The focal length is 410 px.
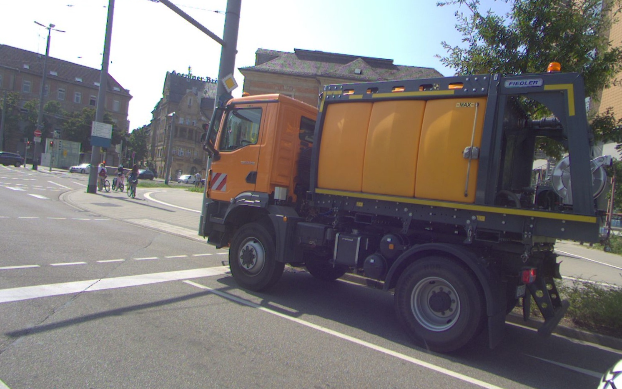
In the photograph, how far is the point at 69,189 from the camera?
25062 millimetres

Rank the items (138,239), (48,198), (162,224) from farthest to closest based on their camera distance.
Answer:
(48,198) > (162,224) > (138,239)

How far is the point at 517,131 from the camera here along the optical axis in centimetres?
562

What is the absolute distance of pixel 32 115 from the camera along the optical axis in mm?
71244

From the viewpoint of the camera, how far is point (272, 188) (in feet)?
21.3

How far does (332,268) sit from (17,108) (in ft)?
293

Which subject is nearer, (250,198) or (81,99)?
(250,198)

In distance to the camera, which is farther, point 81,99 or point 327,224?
point 81,99

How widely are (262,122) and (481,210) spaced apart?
3657 mm

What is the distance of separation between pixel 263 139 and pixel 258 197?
87 centimetres

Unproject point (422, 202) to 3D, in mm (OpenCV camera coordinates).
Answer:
(1317, 89, 4735)

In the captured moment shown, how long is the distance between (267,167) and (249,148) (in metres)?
0.50

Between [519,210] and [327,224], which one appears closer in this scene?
[519,210]

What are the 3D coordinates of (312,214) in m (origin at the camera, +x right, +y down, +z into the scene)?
(0.03, 0.33, 7.16)

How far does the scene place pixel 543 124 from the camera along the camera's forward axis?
5512 millimetres

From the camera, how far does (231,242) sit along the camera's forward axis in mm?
7481

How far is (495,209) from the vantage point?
423 cm

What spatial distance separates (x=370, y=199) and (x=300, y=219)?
4.39 feet

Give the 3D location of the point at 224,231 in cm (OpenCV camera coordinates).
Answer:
(-143, 60, 699)

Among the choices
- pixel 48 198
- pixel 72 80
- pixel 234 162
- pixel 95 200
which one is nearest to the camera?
pixel 234 162

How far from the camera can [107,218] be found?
1431 centimetres

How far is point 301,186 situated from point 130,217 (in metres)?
9.71

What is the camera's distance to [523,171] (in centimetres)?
604
